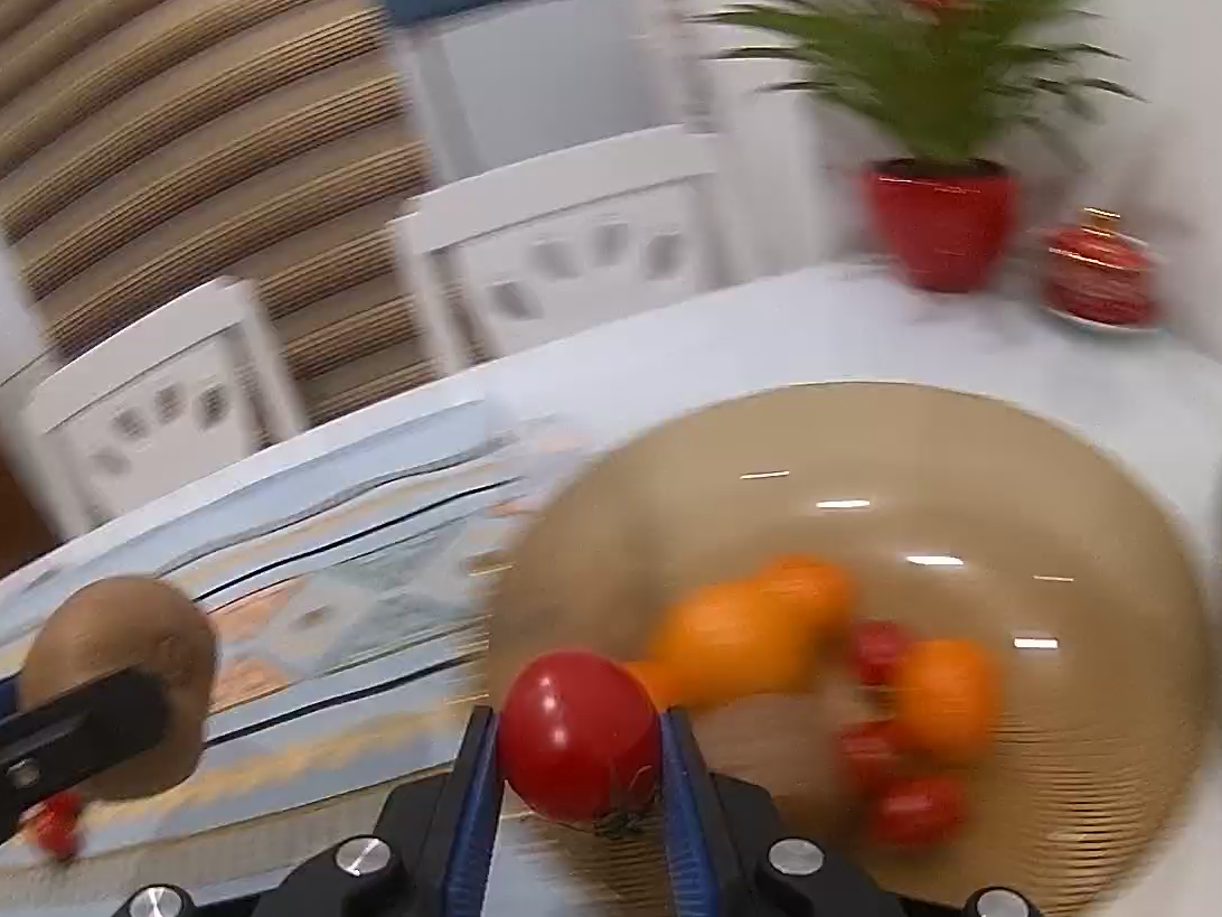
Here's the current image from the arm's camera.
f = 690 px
**If this photo were rotated 90 degrees clockwise, would the red potted plant at pixel x=939, y=211 end up nearer the bottom or top?**
bottom

**If the red tomato at pixel x=581, y=731 were turned to face the red potted plant at pixel x=939, y=211, would it be facing to the left or right in the photo?**
right

